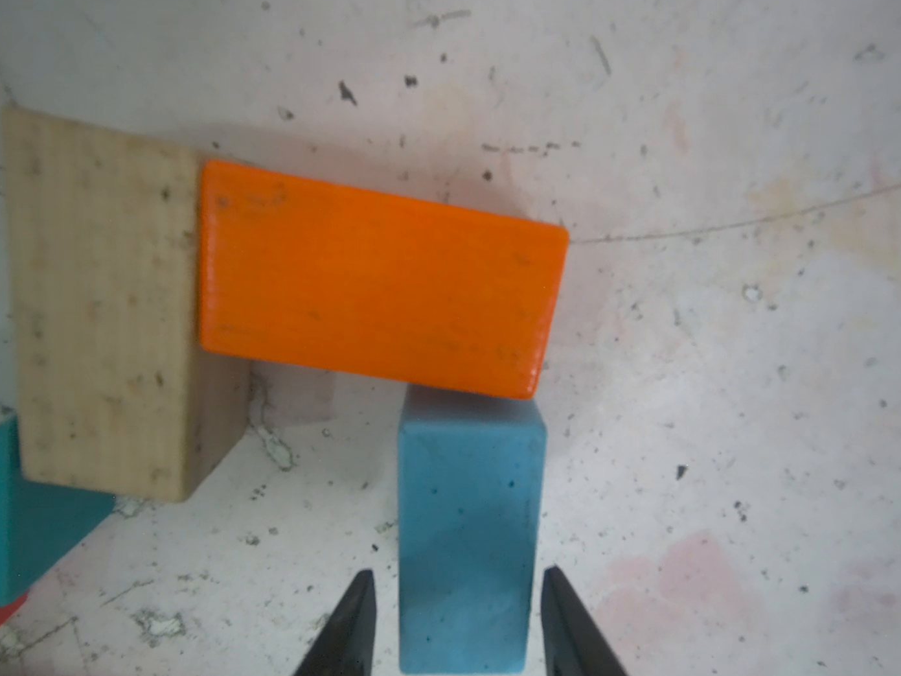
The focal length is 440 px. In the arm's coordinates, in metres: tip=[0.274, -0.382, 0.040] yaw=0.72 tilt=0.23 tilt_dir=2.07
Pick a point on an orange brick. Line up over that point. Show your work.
Orange brick: at (379, 279)
Spot straight below the gripper: (461, 597)
Gap right in the picture: about -0.013 m
Gap up in the picture: about 0.065 m
Picture right, in the arm's axes = (cos(yaw), sin(yaw)) = (cos(0.72), sin(0.72)) = (0.752, 0.659)
Picture up, in the arm's axes = (-sin(yaw), cos(yaw)) = (-0.659, 0.752)
Move = gap right * picture right + gap up * picture up = -0.013 * (0.752, 0.659) + 0.065 * (-0.659, 0.752) = (-0.053, 0.040) m
New position = tip + move = (0.274, -0.382) + (-0.053, 0.040) = (0.221, -0.342) m
Distance to move = sqrt((-0.053)^2 + 0.040^2) = 0.066 m
Lined up before moving (within 0.02 m)? 0.066 >= 0.02, so no
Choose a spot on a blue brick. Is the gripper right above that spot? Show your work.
Blue brick: at (466, 509)
Spot straight below the gripper: (461, 597)
Gap right in the picture: about 0.001 m
Gap up in the picture: about 0.023 m
Picture right, in the arm's axes = (cos(yaw), sin(yaw)) = (cos(0.72), sin(0.72)) = (0.752, 0.659)
Picture up, in the arm's axes = (-sin(yaw), cos(yaw)) = (-0.659, 0.752)
Move = gap right * picture right + gap up * picture up = 0.001 * (0.752, 0.659) + 0.023 * (-0.659, 0.752) = (-0.014, 0.018) m
New position = tip + move = (0.274, -0.382) + (-0.014, 0.018) = (0.260, -0.364) m
Distance to move = sqrt((-0.014)^2 + 0.018^2) = 0.023 m
Lined up (within 0.02 m)? 0.023 >= 0.02, so no
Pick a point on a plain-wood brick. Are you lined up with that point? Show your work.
Plain-wood brick: at (103, 308)
Spot straight below the gripper: (461, 597)
Gap right in the picture: about -0.059 m
Gap up in the picture: about 0.061 m
Picture right, in the arm's axes = (cos(yaw), sin(yaw)) = (cos(0.72), sin(0.72)) = (0.752, 0.659)
Picture up, in the arm's axes = (-sin(yaw), cos(yaw)) = (-0.659, 0.752)
Move = gap right * picture right + gap up * picture up = -0.059 * (0.752, 0.659) + 0.061 * (-0.659, 0.752) = (-0.085, 0.007) m
New position = tip + move = (0.274, -0.382) + (-0.085, 0.007) = (0.189, -0.375) m
Distance to move = sqrt((-0.085)^2 + 0.007^2) = 0.085 m
Lined up (within 0.02 m)? 0.085 >= 0.02, so no
